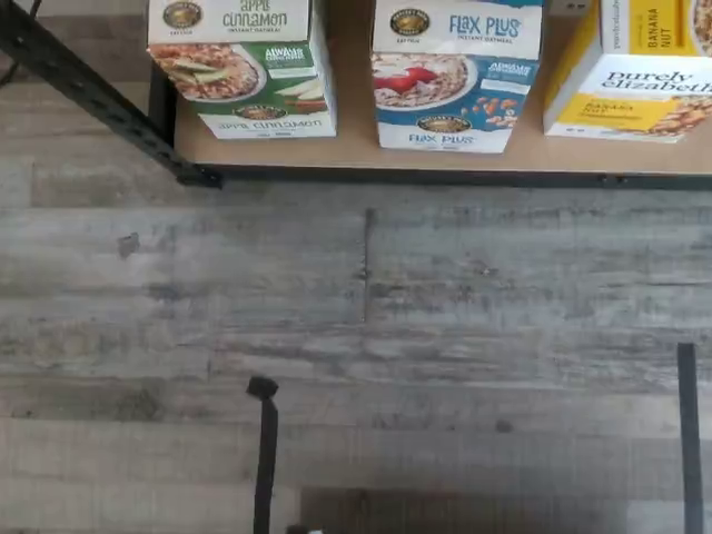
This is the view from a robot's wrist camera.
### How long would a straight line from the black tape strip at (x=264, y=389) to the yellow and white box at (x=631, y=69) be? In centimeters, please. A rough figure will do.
49 cm.

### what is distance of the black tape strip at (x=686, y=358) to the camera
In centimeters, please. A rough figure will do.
73 cm.

